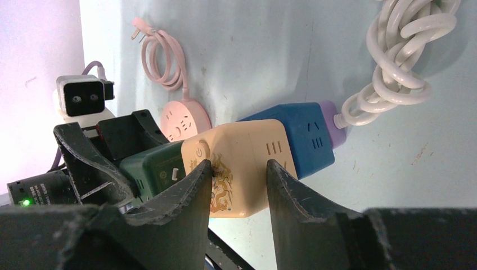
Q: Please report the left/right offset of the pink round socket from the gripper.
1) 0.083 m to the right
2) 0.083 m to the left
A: 2)
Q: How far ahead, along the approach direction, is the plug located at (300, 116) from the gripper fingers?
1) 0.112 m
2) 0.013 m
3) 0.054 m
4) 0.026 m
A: 3)
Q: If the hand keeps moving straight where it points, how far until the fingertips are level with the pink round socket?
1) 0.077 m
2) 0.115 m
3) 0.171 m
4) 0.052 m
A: 3)
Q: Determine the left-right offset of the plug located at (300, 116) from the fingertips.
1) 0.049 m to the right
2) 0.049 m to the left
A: 1)
